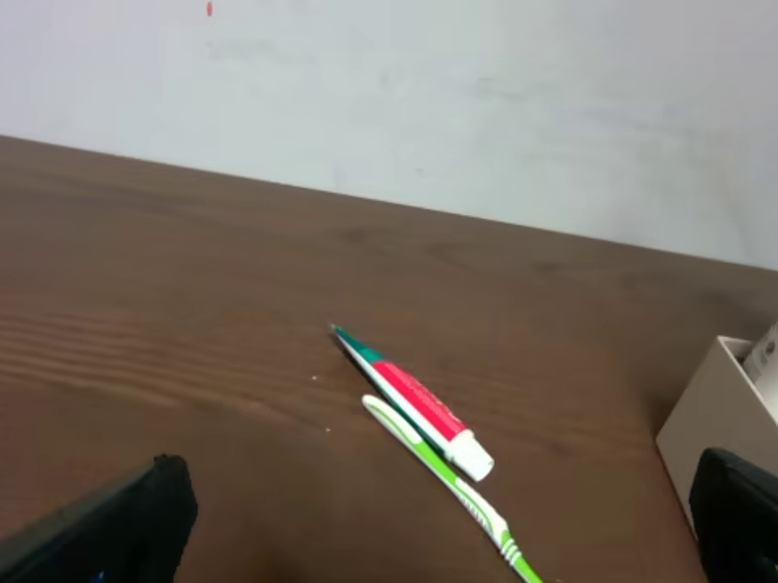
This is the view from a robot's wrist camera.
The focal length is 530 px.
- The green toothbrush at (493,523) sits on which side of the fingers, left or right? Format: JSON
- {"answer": "right"}
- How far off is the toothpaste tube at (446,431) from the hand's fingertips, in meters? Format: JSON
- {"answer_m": 0.218}
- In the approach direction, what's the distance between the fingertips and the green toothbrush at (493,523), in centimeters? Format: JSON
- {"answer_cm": 12.1}
